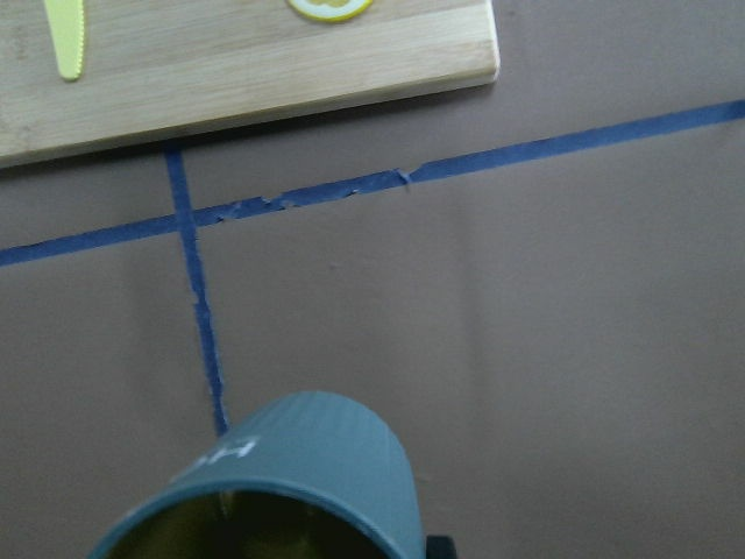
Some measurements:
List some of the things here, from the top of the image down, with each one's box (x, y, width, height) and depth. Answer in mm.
- wooden cutting board: [0, 0, 498, 167]; 293 mm
- yellow plastic knife: [44, 0, 41, 82]; 296 mm

